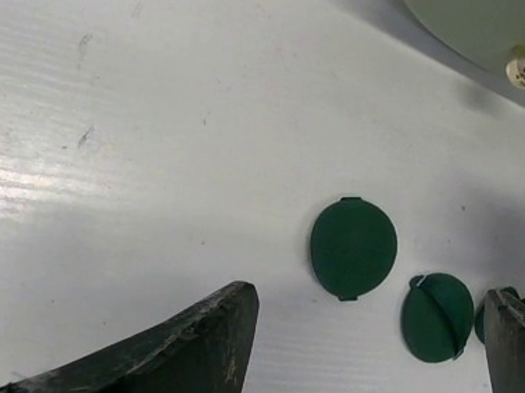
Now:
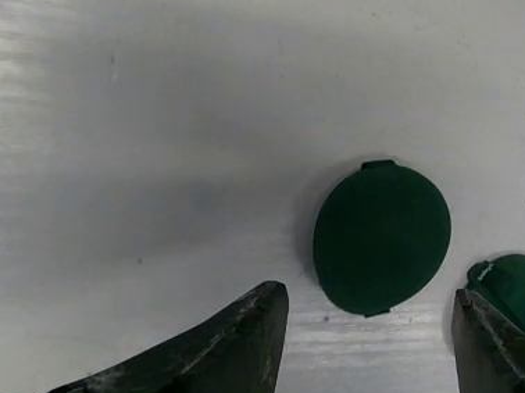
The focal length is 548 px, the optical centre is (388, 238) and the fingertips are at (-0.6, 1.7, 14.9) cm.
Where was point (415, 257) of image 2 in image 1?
[375, 262]
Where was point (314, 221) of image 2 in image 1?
[310, 231]
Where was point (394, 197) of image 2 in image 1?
[361, 220]
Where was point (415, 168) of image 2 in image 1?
[375, 204]
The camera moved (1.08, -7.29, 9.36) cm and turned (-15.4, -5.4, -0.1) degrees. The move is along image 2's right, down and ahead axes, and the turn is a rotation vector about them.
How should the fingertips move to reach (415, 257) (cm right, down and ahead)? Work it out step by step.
Same point in image 1: (375, 262)
Lens distortion: small
Without the rotation = (375, 262) rotated by (15.4, 5.4, 0.1) degrees = (427, 112)
Parallax in y = 112 - 257 = -145 px
Pixels from centre = 112 - 238 = -126 px
Depth = (focal length * move down - pixels from centre * move ahead) / parallax = (548 * (-7.29) - (-126) * 9.36) / (-145) = (-3994.92 - (-1179.36)) / (-145) = -2815.56 / (-145) = 19.4 cm
Right of the camera = (x - centre x) * depth / focal length = (415 - 388) * 19.4 / 548 = 1.0 cm
Down from the camera = (y - centre y) * depth / focal length = (257 - 238) * 19.4 / 548 = 0.7 cm
Offset = (right, down, depth) - fingertips = (1.0, 0.7, 19.4) - (-0.6, 1.7, 14.9) = (1.6, -1.0, 4.5) cm
Is that point where the fingertips would close? no
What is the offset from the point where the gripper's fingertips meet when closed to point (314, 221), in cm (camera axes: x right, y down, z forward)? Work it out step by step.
Same point in image 1: (310, 231)
Lens distortion: small
Without the rotation = (310, 231) rotated by (15.4, 5.4, 0.1) degrees = (361, 80)
Parallax in y = 80 - 221 = -141 px
Pixels from centre = 80 - 238 = -158 px
Depth = (focal length * move down - pixels from centre * move ahead) / parallax = (548 * (-7.29) - (-158) * 9.36) / (-141) = (-3994.92 - (-1478.88)) / (-141) = -2516.04 / (-141) = 17.8 cm
Right of the camera = (x - centre x) * depth / focal length = (314 - 388) * 17.8 / 548 = -2.4 cm
Down from the camera = (y - centre y) * depth / focal length = (221 - 238) * 17.8 / 548 = -0.6 cm
Offset = (right, down, depth) - fingertips = (-2.4, -0.6, 17.8) - (-0.6, 1.7, 14.9) = (-1.8, -2.3, 2.9) cm
Is that point where the fingertips would close? no
